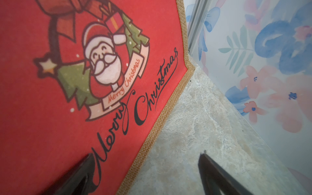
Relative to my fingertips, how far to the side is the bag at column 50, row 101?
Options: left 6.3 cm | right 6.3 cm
left 6.3 cm

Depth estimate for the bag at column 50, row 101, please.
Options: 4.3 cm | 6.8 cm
6.8 cm

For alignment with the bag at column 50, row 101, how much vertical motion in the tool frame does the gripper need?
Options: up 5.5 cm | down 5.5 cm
up 5.5 cm

